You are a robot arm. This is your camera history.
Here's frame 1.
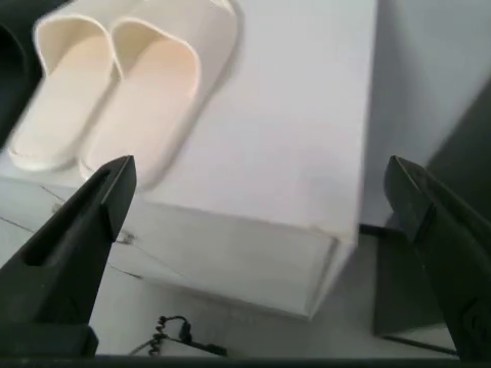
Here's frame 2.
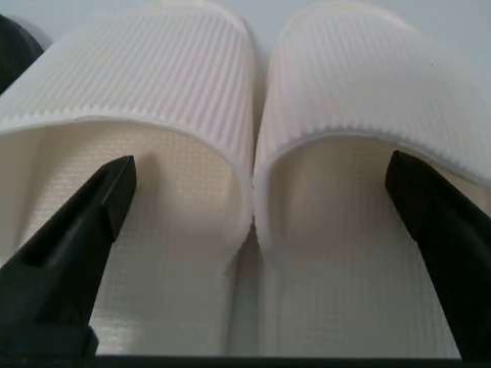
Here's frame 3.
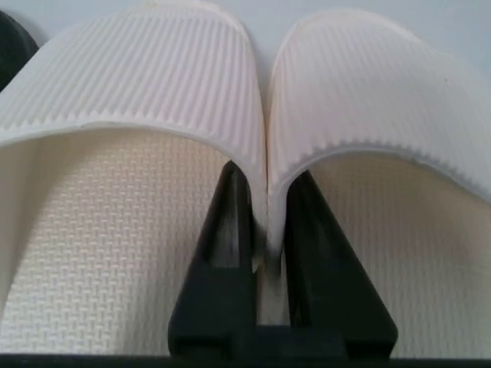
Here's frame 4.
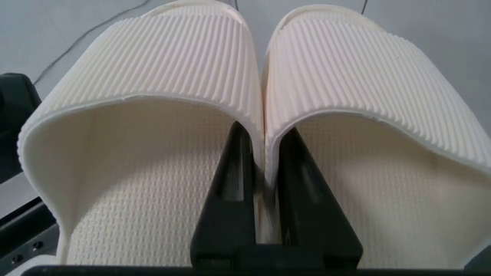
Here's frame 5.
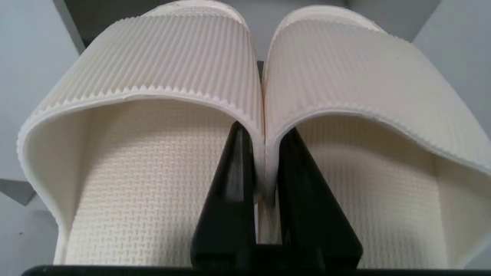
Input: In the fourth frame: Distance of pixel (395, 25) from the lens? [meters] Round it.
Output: Approx. 0.35 metres
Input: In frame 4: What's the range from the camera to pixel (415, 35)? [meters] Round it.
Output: Approx. 0.34 metres
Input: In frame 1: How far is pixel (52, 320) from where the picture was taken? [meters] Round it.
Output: Approx. 0.07 metres
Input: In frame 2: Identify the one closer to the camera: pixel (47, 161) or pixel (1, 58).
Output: Pixel (47, 161)
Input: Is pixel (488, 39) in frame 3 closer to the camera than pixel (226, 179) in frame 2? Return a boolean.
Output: False
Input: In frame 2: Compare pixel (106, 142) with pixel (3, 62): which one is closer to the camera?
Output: Pixel (106, 142)
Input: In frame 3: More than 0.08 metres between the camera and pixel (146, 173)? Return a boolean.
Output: True
